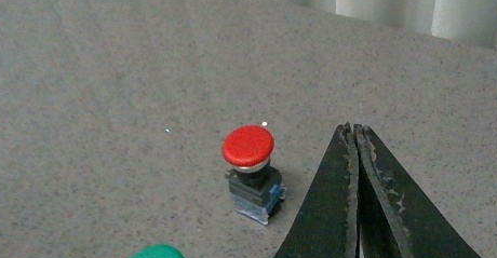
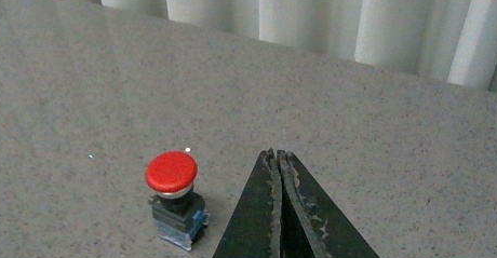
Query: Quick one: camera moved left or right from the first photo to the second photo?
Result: Right
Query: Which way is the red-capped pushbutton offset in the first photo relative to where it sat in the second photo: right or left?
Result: Right
